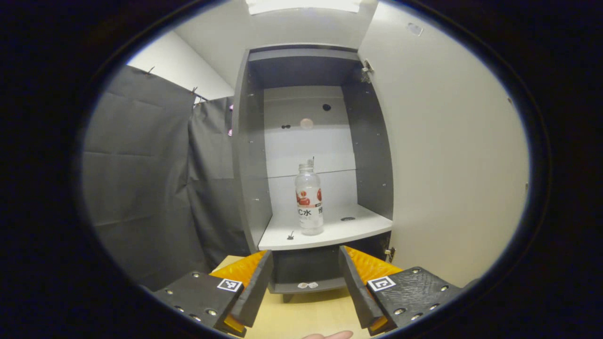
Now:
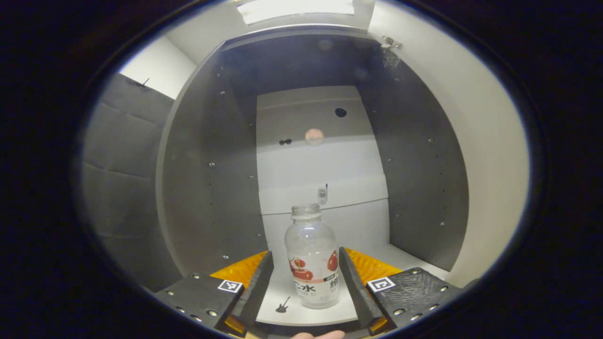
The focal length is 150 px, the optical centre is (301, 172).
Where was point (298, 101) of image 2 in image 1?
[296, 96]
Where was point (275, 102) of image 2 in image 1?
[279, 96]
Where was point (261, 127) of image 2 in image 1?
[268, 115]
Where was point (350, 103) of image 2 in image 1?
[335, 101]
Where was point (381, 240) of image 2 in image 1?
[351, 200]
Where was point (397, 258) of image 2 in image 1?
[361, 210]
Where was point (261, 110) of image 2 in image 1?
[267, 101]
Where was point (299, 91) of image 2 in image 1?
[297, 88]
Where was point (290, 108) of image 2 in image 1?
[290, 102]
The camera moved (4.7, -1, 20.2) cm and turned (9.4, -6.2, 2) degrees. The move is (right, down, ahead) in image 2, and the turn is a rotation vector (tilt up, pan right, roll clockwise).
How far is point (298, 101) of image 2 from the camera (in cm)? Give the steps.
In image 1: (296, 96)
Lens distortion: too large to triangulate
Estimated depth ~ 48.3 cm
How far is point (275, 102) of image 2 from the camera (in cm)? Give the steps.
In image 1: (279, 96)
Lens distortion: too large to triangulate
Estimated depth ~ 48.4 cm
